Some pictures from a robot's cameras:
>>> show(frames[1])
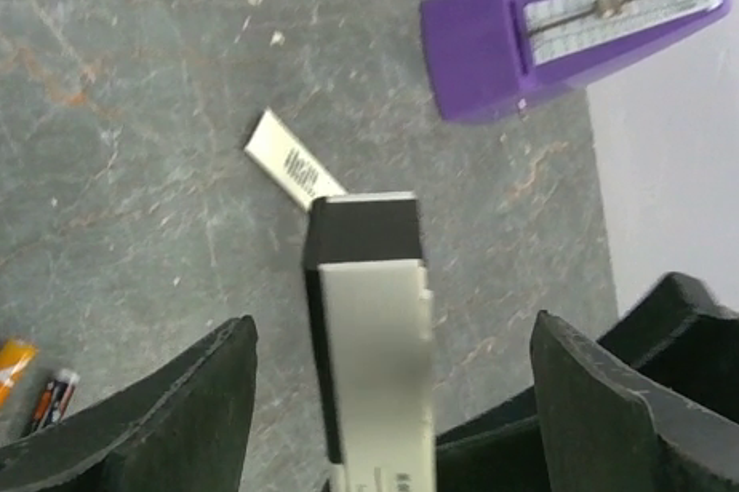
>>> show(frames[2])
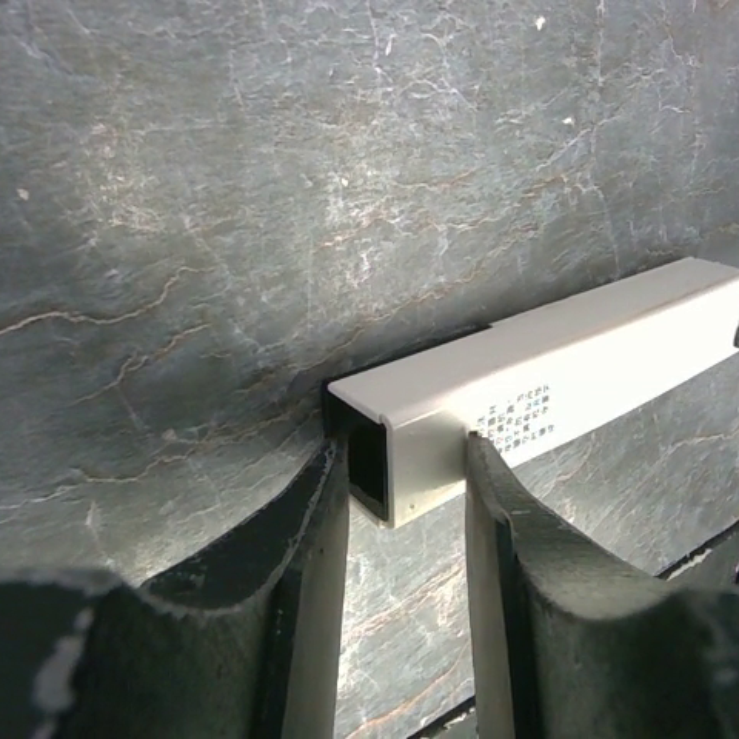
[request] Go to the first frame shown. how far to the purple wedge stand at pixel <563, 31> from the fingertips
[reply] around 0.393 m
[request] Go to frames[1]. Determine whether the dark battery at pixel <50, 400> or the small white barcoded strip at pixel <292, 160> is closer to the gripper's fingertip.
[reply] the dark battery
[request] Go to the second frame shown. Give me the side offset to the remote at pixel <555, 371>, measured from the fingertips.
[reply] right: 0.036 m
